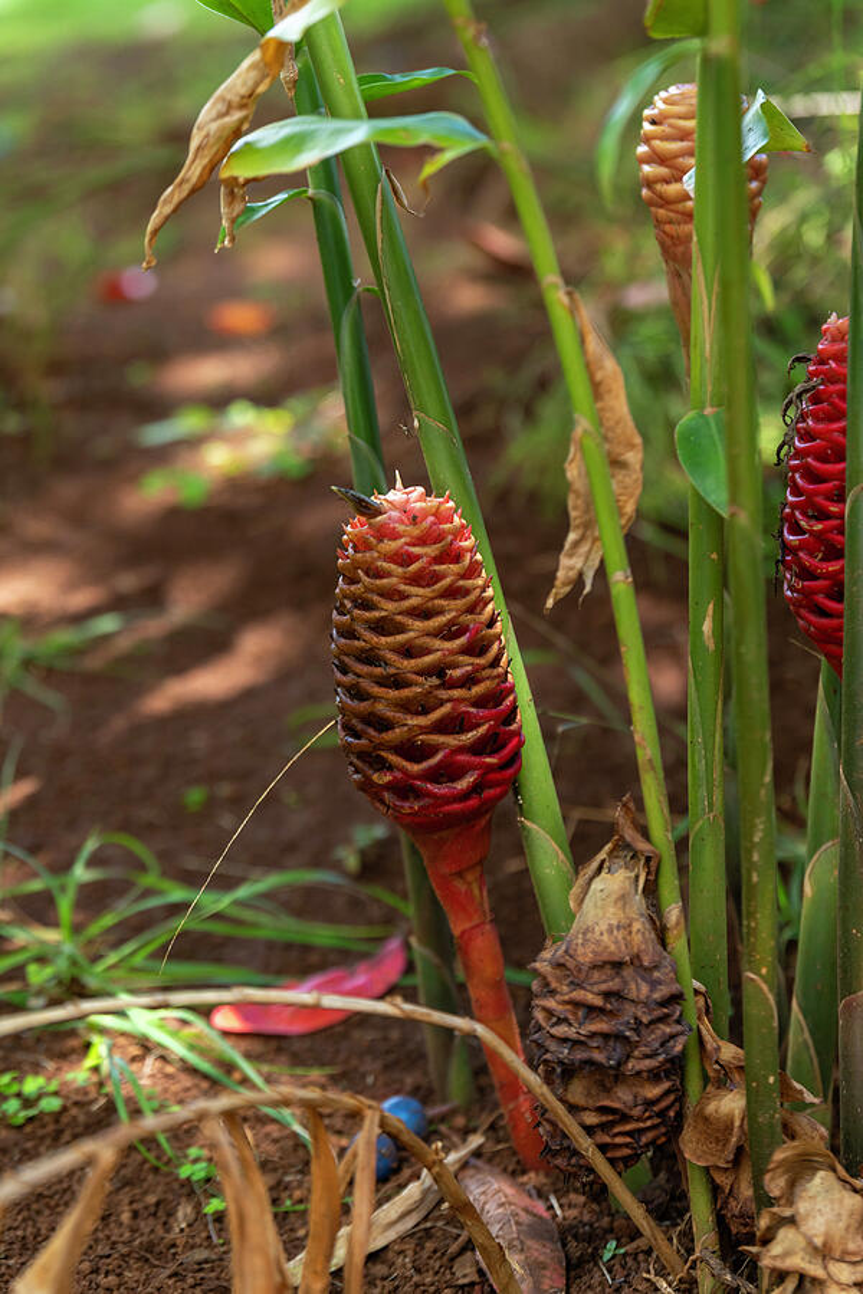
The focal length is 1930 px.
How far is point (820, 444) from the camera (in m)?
0.79
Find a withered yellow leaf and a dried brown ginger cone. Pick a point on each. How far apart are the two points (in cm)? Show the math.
Withered yellow leaf: pixel (617, 453), depth ≈ 82.3 cm
Dried brown ginger cone: pixel (609, 1012), depth ≈ 79.8 cm
Gap across the image ≈ 23.4 cm
Depth gap = 82.3 - 79.8 = 2.5 cm
Straight-line distance = √(gap across the image² + depth gap²) = √(23.4² + 2.5²) = 23.5 cm
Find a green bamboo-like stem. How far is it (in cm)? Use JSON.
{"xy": [366, 480], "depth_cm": 92.1}
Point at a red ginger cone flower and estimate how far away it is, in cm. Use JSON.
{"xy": [436, 726], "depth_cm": 80.5}
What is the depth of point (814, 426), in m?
0.79
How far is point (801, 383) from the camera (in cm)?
81.7
